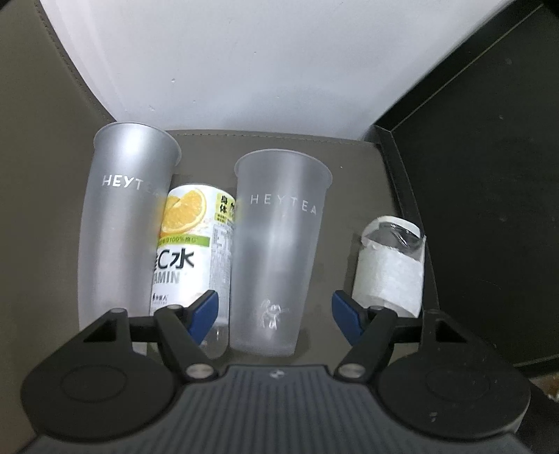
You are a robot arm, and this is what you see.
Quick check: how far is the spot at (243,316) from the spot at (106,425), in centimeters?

14.6 centimeters

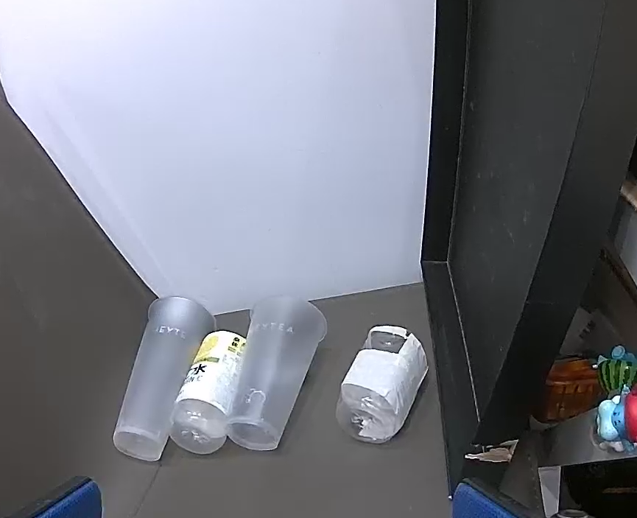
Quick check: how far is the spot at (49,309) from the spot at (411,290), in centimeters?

41.7 centimeters

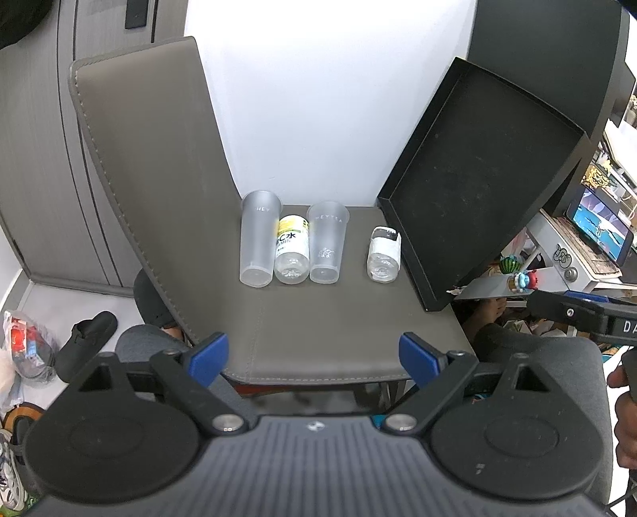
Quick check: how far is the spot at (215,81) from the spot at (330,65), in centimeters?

22.6 centimeters

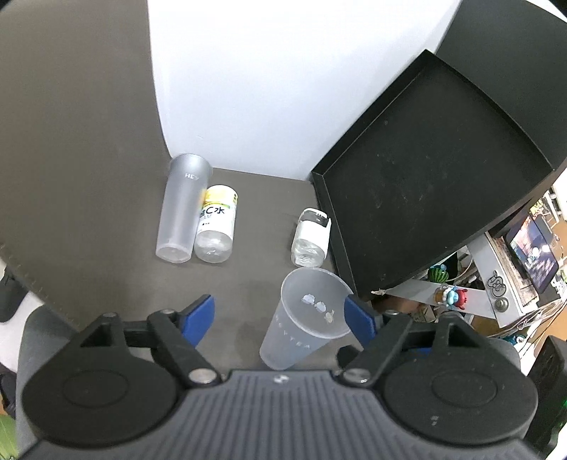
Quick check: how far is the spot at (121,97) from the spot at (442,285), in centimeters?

53.2 centimeters

